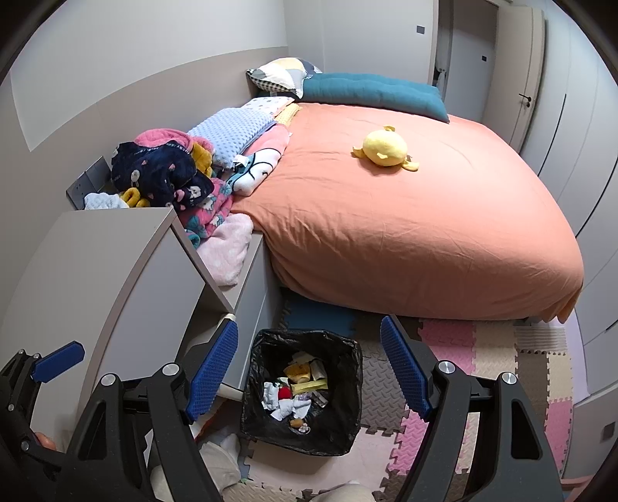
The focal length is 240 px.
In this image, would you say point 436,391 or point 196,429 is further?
point 196,429

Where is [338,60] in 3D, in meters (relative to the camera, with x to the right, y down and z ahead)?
(0.318, -2.141, 1.860)

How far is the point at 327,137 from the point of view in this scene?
40.44 inches

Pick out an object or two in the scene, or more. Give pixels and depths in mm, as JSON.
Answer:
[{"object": "black bag", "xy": [350, 386], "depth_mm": 638}, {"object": "orange bed", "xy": [406, 224], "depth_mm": 672}, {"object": "red scrap", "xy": [284, 392], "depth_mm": 749}, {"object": "yellow plush", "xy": [384, 149], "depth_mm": 795}]

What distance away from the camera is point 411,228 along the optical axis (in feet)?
2.185

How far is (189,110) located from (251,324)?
3.209 feet

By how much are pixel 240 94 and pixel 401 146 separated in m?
1.117

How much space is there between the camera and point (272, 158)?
82.1 cm

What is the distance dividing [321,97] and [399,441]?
1.986 meters

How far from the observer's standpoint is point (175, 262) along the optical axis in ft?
1.083

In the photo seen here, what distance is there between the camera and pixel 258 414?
62.8cm

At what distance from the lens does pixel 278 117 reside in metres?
1.114

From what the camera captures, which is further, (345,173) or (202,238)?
(345,173)

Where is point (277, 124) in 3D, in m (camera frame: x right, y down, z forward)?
(-0.145, -0.627, 0.965)

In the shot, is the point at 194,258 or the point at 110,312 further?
the point at 194,258

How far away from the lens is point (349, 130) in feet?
3.576

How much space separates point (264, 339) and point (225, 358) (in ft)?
2.153

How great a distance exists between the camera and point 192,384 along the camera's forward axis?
6.8 centimetres
